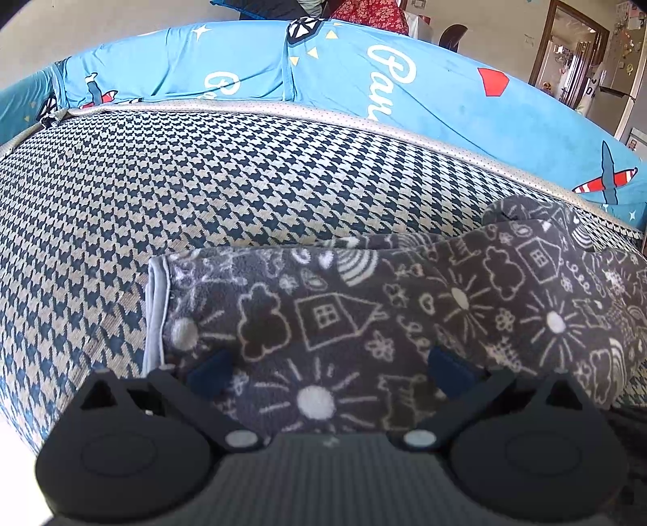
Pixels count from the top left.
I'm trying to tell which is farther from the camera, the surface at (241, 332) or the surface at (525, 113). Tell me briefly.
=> The surface at (525, 113), it's more distant.
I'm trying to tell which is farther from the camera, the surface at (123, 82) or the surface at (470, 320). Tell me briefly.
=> The surface at (123, 82), it's more distant.
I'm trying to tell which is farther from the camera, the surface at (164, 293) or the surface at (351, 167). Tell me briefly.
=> The surface at (351, 167), it's more distant.
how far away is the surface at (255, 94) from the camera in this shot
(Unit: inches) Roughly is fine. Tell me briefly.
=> 17 inches, roughly.
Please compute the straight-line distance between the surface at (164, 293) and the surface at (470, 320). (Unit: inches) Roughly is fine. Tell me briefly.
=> I'd say 8 inches.
